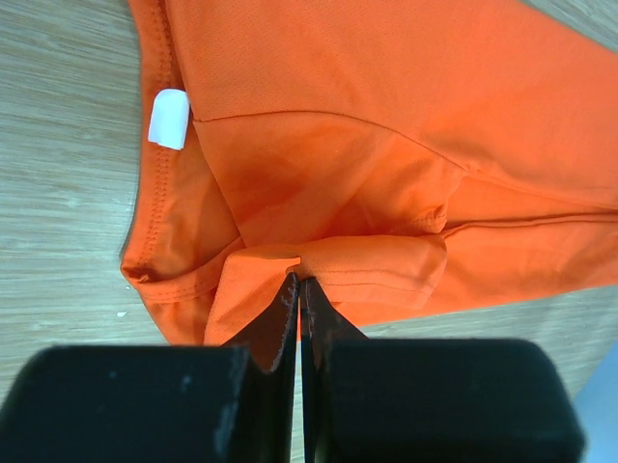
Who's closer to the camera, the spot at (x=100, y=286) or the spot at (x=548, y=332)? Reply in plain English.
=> The spot at (x=100, y=286) is closer to the camera.
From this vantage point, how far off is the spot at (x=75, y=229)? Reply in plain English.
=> The camera is 0.183 m from the spot at (x=75, y=229).
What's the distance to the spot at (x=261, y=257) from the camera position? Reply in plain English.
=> 0.183 m from the camera.
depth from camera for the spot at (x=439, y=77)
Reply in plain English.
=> Somewhere near 0.230 m.
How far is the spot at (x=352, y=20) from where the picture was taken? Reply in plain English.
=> Roughly 0.193 m.
